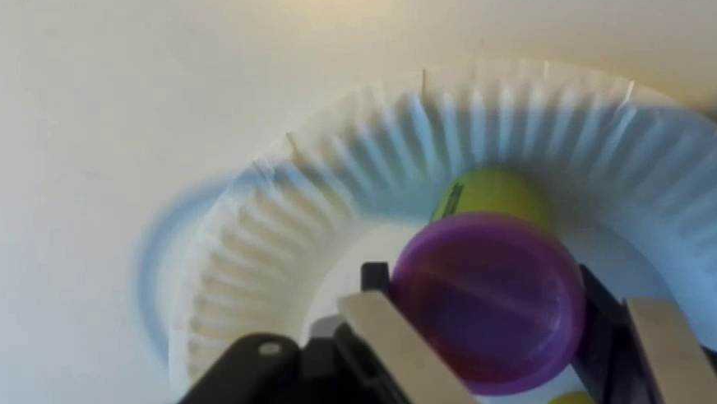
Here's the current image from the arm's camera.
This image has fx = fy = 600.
Behind point (x=672, y=350), at a greater camera distance, sits point (x=508, y=257), by 1 inch.
Measured from the camera, the farther of point (x=531, y=70) and the purple lid located at (x=491, y=303) is point (x=531, y=70).
Looking at point (x=94, y=317) and point (x=335, y=164), what sits nearer the lens is point (x=335, y=164).
The camera's distance to point (x=280, y=4) comes out to 8 inches.
Measured from the camera, point (x=143, y=140) is 8 inches away.
distance from the purple lid located at (x=491, y=303) to point (x=335, y=164) is roughly 3 inches
